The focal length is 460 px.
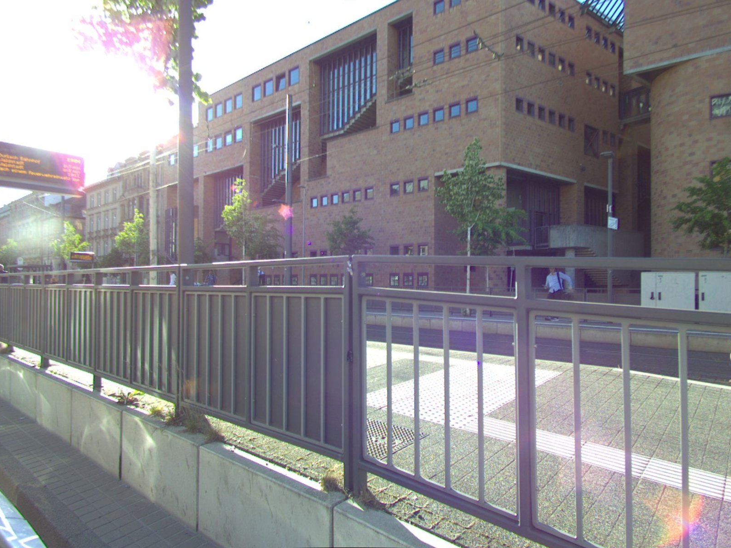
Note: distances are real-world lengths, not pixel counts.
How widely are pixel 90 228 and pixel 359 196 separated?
2190 inches

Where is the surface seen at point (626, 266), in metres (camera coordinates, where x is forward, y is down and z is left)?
(33.18, -0.49, -18.71)

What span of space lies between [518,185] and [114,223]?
56.1 meters

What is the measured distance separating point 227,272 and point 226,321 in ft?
103

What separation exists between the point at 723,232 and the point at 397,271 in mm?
18283

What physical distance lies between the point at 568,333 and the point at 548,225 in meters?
23.8

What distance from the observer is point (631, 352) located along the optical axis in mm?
9282

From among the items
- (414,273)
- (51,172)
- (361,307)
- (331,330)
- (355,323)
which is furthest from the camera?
(414,273)

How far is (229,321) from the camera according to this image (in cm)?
1607

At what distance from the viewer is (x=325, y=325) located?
48.2 ft

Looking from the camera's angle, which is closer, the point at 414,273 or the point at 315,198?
the point at 414,273

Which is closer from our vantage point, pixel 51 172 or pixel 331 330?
pixel 51 172

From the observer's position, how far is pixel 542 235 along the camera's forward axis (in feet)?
120

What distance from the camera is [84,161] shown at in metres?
9.05

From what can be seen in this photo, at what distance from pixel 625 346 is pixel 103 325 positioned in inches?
390

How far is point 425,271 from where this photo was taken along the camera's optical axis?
30902 millimetres

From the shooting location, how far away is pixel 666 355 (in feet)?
29.1

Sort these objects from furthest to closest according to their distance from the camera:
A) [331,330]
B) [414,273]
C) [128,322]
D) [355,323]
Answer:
[414,273] > [355,323] > [331,330] > [128,322]

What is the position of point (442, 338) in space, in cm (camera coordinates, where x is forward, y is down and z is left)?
(1114, 153, -188)

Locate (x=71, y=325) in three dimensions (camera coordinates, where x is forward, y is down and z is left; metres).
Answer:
(4.05, 0.45, 2.66)

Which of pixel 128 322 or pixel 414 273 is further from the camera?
pixel 414 273

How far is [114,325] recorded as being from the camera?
3525 mm

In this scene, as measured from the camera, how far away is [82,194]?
911 cm
